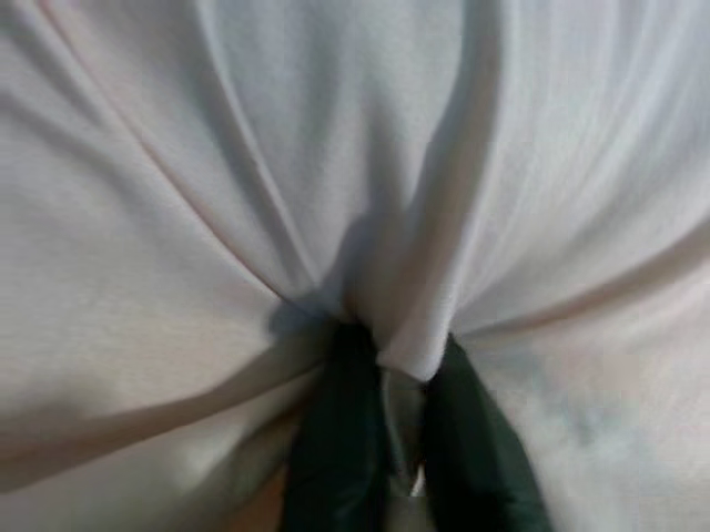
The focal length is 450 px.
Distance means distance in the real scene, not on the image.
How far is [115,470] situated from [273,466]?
0.025m

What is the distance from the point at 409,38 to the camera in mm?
61

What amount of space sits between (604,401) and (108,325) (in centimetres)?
10.0

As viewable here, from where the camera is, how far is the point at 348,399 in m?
0.069

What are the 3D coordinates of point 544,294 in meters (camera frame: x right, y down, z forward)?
(0.039, 0.006, 0.093)

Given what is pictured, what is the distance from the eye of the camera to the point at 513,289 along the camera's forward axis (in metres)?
0.091

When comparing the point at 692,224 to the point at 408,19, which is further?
the point at 692,224

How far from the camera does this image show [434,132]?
67 millimetres

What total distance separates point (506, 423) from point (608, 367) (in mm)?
44

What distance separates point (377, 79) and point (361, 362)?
4.3 cm

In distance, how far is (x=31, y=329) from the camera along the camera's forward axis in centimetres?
6.8

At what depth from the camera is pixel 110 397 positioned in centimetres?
7.5

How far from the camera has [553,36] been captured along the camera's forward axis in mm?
67

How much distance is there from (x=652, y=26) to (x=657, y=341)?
6.5 centimetres

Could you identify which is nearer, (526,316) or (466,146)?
(466,146)

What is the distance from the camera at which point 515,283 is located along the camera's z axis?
90 millimetres

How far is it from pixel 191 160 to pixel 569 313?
3.14 inches

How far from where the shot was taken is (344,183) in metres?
0.070

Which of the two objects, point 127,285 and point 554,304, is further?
point 554,304

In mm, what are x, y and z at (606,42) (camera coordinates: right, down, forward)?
(40, -36, 72)

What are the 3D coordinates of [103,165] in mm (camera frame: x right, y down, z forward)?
(-35, -14, 62)
